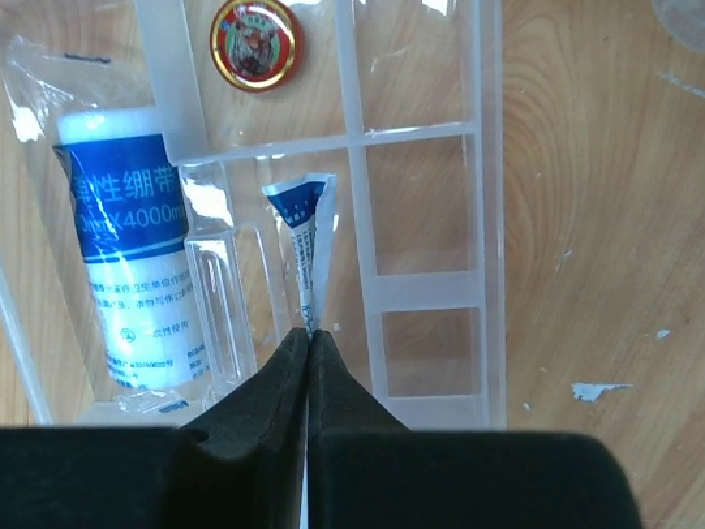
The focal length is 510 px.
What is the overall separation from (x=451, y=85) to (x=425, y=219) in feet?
0.13

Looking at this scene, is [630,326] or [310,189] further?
[630,326]

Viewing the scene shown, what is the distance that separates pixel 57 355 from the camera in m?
0.19

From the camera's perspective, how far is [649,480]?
0.18m

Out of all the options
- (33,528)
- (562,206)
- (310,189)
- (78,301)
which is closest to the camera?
(33,528)

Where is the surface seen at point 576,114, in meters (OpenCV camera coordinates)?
(0.063, -0.042, 0.144)

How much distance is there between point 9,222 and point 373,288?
132mm

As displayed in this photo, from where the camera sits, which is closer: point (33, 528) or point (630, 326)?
point (33, 528)

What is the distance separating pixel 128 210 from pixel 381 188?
0.241 feet

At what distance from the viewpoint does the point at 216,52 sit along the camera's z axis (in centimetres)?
14.3

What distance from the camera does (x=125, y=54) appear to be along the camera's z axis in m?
0.15

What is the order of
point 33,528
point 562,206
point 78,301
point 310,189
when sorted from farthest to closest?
point 78,301 → point 562,206 → point 310,189 → point 33,528

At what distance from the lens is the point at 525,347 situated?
16.7 centimetres

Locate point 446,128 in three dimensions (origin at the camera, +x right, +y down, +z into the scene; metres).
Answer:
(0.027, -0.040, 0.149)

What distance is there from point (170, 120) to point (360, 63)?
5.7 cm

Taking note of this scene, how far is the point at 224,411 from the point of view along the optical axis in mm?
86

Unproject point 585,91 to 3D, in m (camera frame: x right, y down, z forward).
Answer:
(0.064, -0.048, 0.142)

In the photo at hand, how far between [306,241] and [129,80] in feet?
0.26

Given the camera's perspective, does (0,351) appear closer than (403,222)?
No

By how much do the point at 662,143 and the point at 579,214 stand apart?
28 mm

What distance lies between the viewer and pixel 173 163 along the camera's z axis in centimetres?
14.1

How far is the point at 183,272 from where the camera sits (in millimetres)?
149

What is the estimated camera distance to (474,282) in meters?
0.16
